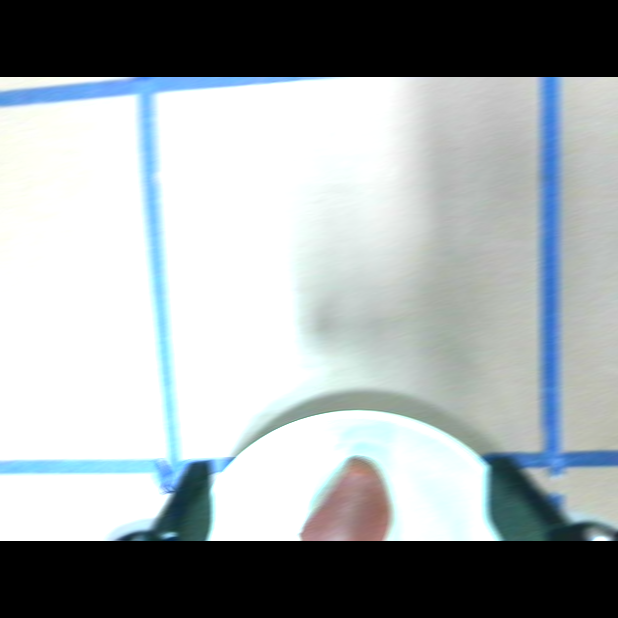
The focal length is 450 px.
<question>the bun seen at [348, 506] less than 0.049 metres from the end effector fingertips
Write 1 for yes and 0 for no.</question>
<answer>0</answer>
